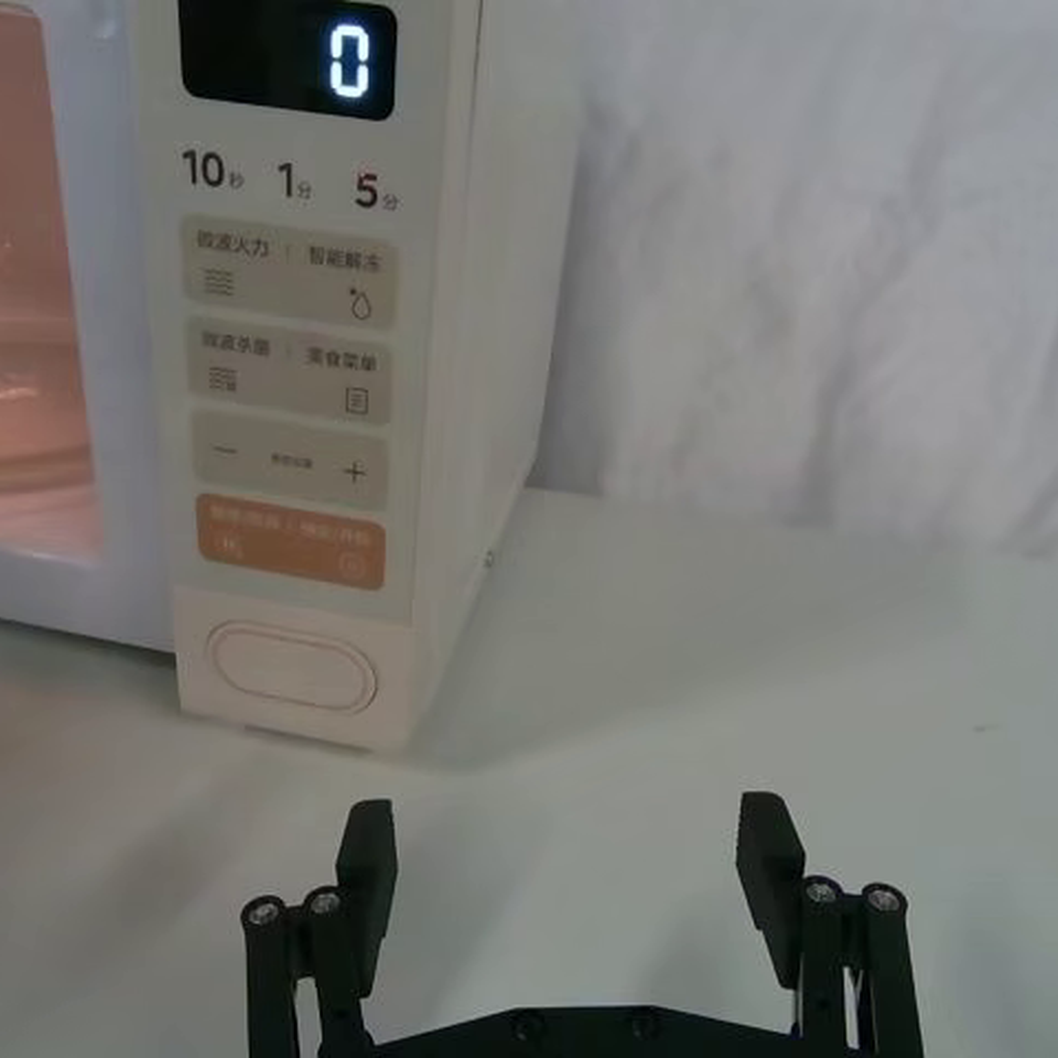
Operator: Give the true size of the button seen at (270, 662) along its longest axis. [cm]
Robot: 5.6
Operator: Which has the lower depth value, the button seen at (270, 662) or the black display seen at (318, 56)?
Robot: black display
